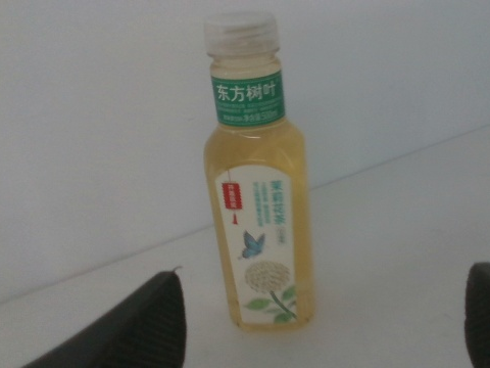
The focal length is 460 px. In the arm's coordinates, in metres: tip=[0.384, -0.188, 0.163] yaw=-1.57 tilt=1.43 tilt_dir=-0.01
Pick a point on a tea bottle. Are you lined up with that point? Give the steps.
Tea bottle: at (258, 179)
Spot straight below the gripper: below the image
Error right in the image ≈ -0.030 m
Error up in the image ≈ 0.139 m
Image right, in the arm's axes = (cos(yaw), sin(yaw)) = (cos(-1.57), sin(-1.57)) = (0.001, -1.000)
Image up, in the arm's axes = (-sin(yaw), cos(yaw)) = (1.000, 0.001)
Move = error right × image right + error up × image up = -0.030 × (0.001, -1.000) + 0.139 × (1.000, 0.001) = (0.139, 0.030) m
Goal = tip + move = (0.384, -0.188) + (0.139, 0.030) = (0.523, -0.158) m
Length of the move = √(0.139² + 0.030²) = 0.142 m
Lined up (within 0.02 m)? 0.142 ≥ 0.02, so no
